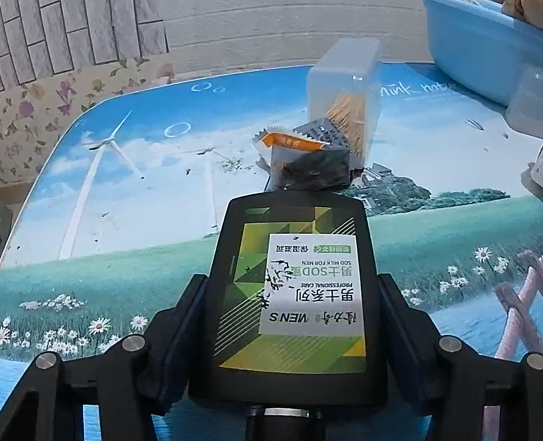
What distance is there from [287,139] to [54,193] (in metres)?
0.172

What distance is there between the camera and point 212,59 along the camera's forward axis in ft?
2.422

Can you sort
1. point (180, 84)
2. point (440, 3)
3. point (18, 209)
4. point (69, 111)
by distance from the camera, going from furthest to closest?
point (18, 209) > point (69, 111) > point (180, 84) > point (440, 3)

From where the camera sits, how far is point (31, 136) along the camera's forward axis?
2.695 ft

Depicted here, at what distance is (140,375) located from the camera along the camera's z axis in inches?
2.71

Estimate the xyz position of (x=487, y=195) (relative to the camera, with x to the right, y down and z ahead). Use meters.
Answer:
(0.132, -0.013, 0.162)

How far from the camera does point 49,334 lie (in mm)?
117

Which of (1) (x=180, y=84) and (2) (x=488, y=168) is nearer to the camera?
(2) (x=488, y=168)

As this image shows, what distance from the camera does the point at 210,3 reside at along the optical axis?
62.3 cm

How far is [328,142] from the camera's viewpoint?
0.454 feet

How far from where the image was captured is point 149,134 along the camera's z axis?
23.0cm

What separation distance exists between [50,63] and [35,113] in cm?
19.1

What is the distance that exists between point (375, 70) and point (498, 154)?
0.117 meters

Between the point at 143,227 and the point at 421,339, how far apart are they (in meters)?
0.142

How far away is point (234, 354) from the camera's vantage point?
0.284ft

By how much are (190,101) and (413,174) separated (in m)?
0.197

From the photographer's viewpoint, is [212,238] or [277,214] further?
[212,238]

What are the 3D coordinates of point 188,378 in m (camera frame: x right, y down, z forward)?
(-0.025, 0.047, 0.085)

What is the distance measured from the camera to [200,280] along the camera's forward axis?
0.108m

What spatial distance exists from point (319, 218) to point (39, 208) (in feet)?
0.628

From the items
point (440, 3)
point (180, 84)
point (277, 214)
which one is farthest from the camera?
point (180, 84)

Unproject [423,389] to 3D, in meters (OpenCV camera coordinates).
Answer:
(0.036, 0.042, 0.063)

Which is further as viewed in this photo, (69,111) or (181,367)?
(69,111)
